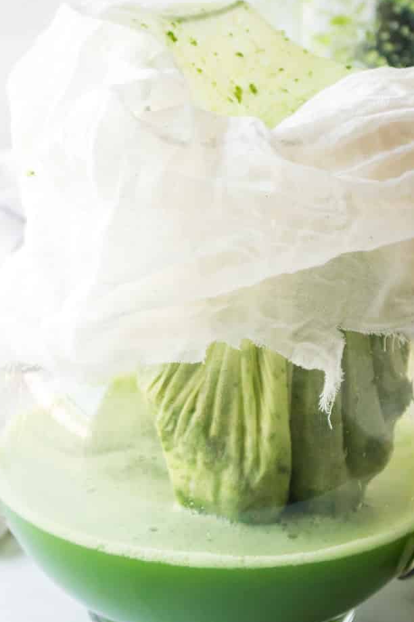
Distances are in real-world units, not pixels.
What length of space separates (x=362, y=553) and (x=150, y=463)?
3.3 inches

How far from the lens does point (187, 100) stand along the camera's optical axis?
42 centimetres

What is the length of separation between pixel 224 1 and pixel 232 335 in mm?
146

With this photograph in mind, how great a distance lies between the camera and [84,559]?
0.47 metres

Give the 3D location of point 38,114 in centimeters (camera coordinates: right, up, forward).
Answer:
(-6, 7, 45)

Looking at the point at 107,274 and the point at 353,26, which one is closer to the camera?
the point at 107,274

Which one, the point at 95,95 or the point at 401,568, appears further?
the point at 401,568

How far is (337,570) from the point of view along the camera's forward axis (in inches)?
18.4

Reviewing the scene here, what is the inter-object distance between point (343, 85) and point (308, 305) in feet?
0.27

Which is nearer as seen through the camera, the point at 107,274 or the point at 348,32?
the point at 107,274

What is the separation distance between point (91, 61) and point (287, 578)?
0.20 metres

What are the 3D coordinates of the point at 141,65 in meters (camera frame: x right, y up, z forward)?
(-0.02, 0.08, 0.44)

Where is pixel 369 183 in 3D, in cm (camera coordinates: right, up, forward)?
(5, 4, 42)

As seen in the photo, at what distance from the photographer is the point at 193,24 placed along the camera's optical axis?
471mm

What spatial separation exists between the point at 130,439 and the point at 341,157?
0.13m

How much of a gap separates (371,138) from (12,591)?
295 mm

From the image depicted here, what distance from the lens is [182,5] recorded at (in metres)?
0.48

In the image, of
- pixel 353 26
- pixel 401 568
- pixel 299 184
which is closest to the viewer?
pixel 299 184

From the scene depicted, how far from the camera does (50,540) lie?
48 centimetres

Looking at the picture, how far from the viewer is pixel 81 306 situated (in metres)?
0.42

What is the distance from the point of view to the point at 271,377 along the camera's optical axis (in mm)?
447

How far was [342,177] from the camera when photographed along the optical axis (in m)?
0.42

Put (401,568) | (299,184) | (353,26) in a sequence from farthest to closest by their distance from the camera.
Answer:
(353,26), (401,568), (299,184)
